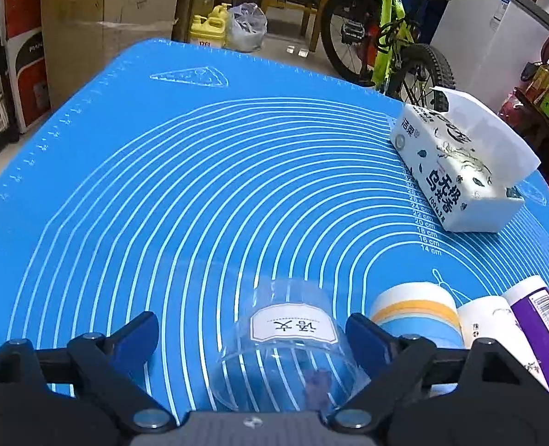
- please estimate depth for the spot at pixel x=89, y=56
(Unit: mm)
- 730mm
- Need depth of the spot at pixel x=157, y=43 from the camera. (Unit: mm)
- 403mm
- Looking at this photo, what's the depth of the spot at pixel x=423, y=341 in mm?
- 97mm
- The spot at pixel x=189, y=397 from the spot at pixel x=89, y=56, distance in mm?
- 899mm
